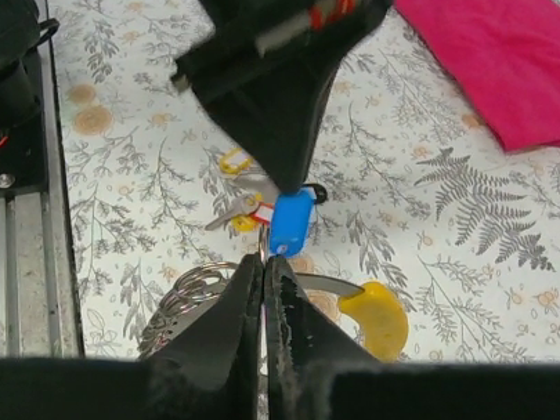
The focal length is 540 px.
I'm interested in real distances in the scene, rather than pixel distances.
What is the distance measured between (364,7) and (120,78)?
414 mm

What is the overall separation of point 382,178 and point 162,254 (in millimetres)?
221

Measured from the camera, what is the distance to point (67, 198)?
48.9 cm

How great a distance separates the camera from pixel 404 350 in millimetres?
432

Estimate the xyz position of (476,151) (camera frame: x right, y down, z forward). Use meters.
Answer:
(0.203, -0.061, 0.562)

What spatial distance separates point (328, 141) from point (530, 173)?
0.681 feet

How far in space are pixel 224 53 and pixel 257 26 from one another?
0.85 inches

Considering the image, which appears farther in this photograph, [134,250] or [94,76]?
[94,76]

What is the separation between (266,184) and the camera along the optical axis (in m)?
0.509

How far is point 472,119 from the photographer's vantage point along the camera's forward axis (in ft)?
1.927

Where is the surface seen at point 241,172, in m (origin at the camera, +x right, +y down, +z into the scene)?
(-0.037, -0.036, 0.515)

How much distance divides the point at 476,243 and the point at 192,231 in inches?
10.07

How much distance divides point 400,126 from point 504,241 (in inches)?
6.22

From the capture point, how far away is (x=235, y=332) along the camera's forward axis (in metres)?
0.091

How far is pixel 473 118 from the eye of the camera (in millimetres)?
589

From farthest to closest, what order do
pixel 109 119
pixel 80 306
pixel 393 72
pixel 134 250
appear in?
pixel 393 72 > pixel 109 119 > pixel 134 250 > pixel 80 306

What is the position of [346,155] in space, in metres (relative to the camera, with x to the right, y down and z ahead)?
(0.066, -0.055, 0.541)

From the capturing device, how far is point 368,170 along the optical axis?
533mm

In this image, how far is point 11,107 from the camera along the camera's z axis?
48.8cm

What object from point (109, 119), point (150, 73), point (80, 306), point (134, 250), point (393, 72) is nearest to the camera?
point (80, 306)

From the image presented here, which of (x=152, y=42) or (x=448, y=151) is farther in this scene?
(x=152, y=42)

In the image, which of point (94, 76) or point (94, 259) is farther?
point (94, 76)

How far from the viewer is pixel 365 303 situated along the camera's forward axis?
0.171 m
